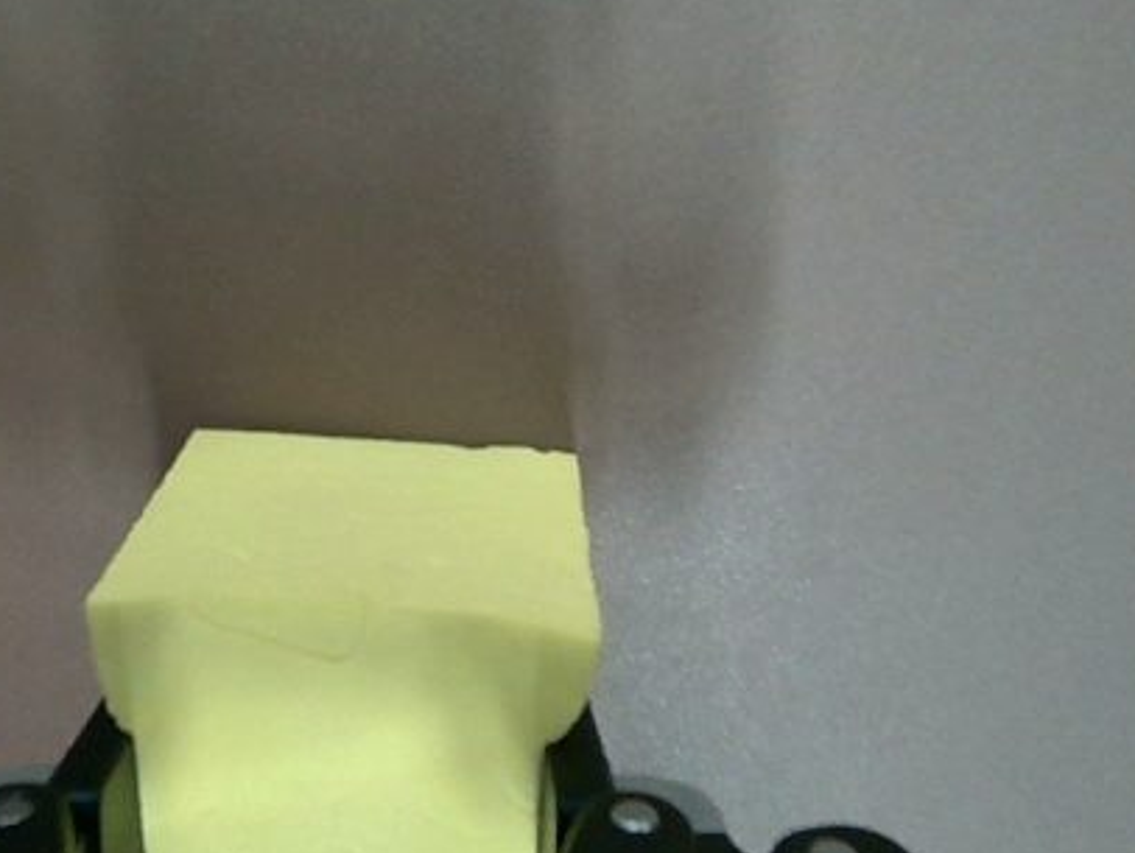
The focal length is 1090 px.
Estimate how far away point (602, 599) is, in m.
0.19
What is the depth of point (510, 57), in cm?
16.7
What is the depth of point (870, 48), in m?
0.16
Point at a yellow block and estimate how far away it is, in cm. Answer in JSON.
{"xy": [345, 627], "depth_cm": 12.7}
